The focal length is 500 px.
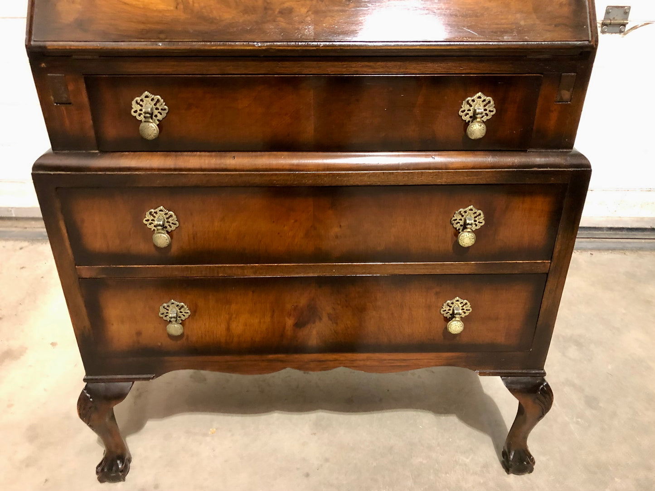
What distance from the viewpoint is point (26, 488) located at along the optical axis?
4.22 ft

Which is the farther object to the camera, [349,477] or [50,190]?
[349,477]

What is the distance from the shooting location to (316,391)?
1.60m

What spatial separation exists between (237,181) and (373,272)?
13.8 inches

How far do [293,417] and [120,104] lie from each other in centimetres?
101

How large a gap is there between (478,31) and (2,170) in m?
2.20

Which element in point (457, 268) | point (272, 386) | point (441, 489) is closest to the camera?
point (457, 268)

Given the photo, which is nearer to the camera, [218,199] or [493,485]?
[218,199]

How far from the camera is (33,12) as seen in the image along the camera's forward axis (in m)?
0.89

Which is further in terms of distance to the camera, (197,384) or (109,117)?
(197,384)

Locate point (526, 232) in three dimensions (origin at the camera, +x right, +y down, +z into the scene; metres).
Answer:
(0.42, -0.03, 1.06)

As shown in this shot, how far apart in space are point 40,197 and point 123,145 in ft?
0.64

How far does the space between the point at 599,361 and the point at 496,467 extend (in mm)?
624

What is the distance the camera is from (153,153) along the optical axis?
3.25 feet

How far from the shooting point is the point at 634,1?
1.88 metres

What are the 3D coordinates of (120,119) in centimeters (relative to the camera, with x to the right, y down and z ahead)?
(-40, -24, 97)

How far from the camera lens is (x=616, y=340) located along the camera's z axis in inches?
71.0

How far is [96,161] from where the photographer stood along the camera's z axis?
3.19 ft

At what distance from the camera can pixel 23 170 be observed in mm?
2262

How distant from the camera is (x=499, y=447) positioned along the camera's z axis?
142 cm

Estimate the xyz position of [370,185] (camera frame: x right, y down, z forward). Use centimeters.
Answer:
(9, -12, 100)

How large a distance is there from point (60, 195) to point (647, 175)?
2289mm

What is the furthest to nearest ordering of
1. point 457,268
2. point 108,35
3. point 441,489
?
1. point 441,489
2. point 457,268
3. point 108,35
